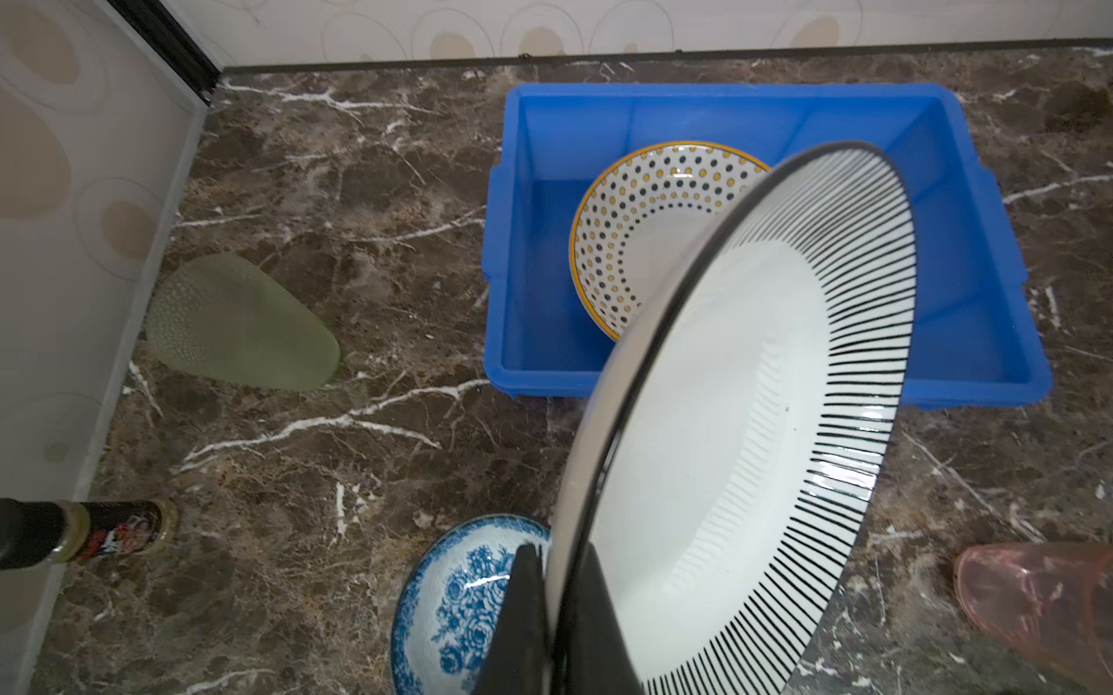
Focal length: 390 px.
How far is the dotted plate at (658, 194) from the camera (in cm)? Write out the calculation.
Actual size ≈ 18.3 cm
Edges: (577, 293), (711, 143)
Size in pixels = √((711 - 577)² + (293 - 143)²) = 201 px
Depth = focal length · actual size / size in pixels = 390 · 18.3 / 201 = 35.5 cm
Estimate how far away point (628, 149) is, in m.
0.371
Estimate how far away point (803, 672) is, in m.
0.288
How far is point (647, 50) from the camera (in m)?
0.492
